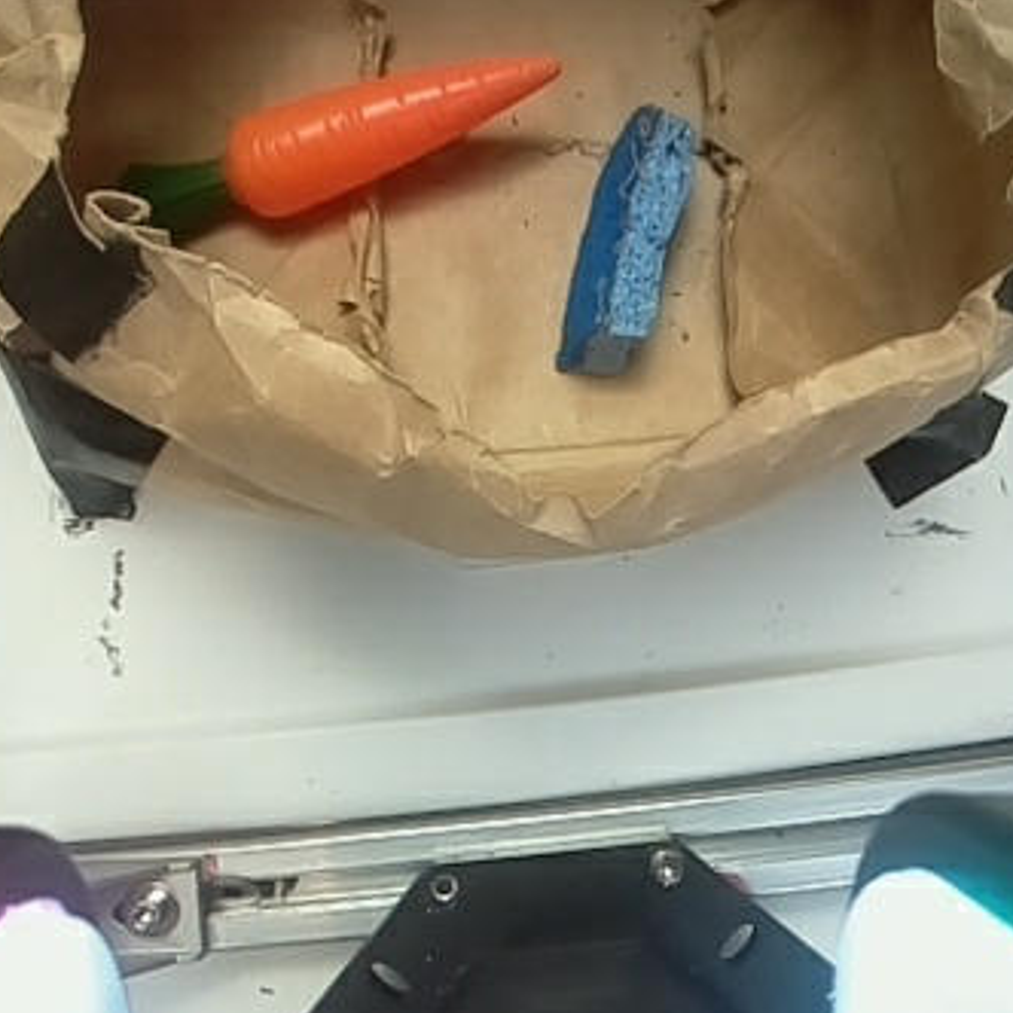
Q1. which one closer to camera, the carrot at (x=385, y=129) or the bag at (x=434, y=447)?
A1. the bag

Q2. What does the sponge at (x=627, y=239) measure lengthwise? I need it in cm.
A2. 8 cm

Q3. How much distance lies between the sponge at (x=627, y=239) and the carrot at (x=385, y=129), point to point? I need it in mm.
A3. 74 mm

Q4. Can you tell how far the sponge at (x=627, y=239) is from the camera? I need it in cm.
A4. 28 cm

